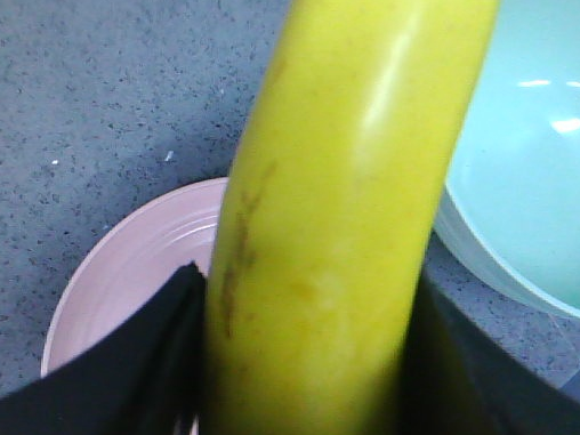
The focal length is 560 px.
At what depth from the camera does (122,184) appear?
323 mm

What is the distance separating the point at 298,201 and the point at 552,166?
0.332 meters

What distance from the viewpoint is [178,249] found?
31.2 centimetres

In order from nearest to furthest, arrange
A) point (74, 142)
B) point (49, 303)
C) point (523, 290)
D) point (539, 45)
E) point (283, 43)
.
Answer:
point (283, 43) < point (523, 290) < point (49, 303) < point (74, 142) < point (539, 45)

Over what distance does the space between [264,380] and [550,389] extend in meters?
0.042

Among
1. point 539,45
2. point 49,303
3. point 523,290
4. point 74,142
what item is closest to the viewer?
point 523,290

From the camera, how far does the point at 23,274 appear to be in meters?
0.303

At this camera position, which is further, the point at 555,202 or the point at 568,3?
the point at 555,202

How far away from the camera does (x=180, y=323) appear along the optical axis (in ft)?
0.319

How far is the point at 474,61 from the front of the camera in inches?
3.76

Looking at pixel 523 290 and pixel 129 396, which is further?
pixel 523 290

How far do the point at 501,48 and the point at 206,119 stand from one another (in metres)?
0.189

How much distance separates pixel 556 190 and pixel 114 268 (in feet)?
0.914

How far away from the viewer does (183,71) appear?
1.138ft

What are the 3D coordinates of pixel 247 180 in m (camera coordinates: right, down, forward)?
(-0.007, -0.006, 0.093)

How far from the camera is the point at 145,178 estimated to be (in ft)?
1.071

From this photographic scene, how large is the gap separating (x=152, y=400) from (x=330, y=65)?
56mm

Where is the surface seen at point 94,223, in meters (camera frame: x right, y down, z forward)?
(-0.108, 0.003, 0.315)

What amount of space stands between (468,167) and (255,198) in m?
0.292

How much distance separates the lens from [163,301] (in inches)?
3.94

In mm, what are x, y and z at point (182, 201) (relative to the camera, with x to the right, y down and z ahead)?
(-58, -9, 303)

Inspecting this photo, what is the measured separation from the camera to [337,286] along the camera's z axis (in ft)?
0.290

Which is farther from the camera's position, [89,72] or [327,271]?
[89,72]
